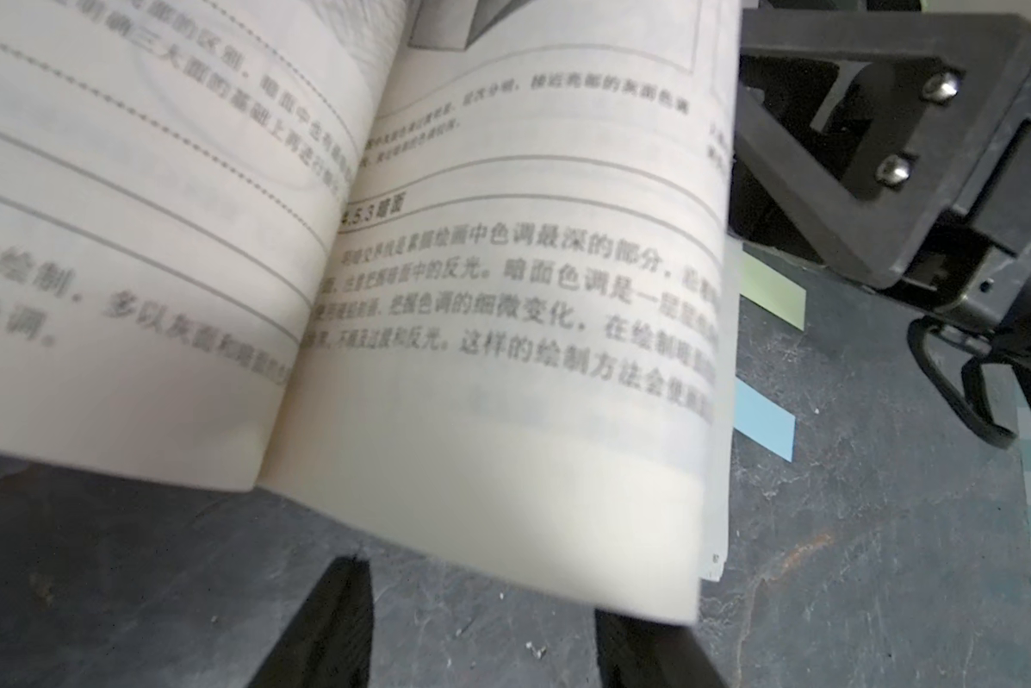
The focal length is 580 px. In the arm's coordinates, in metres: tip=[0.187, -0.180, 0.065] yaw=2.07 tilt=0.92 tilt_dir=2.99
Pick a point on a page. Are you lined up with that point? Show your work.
Page: at (546, 49)
Where the gripper would land if lowered vertically: (333, 531)
Error right in the image ~ 0.005 m
Error up in the image ~ 0.087 m
Image right, in the arm's axes = (cos(yaw), sin(yaw)) = (cos(2.07), sin(2.07)) = (-0.479, 0.878)
Image up, in the arm's axes = (-sin(yaw), cos(yaw)) = (-0.878, -0.479)
Move = error right * image right + error up * image up = 0.005 * (-0.479, 0.878) + 0.087 * (-0.878, -0.479) = (-0.079, -0.037) m
New position = tip + move = (0.187, -0.180) + (-0.079, -0.037) = (0.108, -0.217) m
Distance to move = sqrt((-0.079)**2 + (-0.037)**2) = 0.087 m
Lined up (within 0.02 m)? 0.087 >= 0.02, so no
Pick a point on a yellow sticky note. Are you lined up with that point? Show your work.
Yellow sticky note: at (770, 290)
Where the gripper would land if lowered vertically: (333, 531)
Error right in the image ~ 0.218 m
Error up in the image ~ 0.076 m
Image right, in the arm's axes = (cos(yaw), sin(yaw)) = (cos(2.07), sin(2.07)) = (-0.479, 0.878)
Image up, in the arm's axes = (-sin(yaw), cos(yaw)) = (-0.878, -0.479)
Move = error right * image right + error up * image up = 0.218 * (-0.479, 0.878) + 0.076 * (-0.878, -0.479) = (-0.171, 0.155) m
New position = tip + move = (0.187, -0.180) + (-0.171, 0.155) = (0.016, -0.025) m
Distance to move = sqrt((-0.171)**2 + 0.155**2) = 0.231 m
Lined up (within 0.02 m)? 0.231 >= 0.02, so no
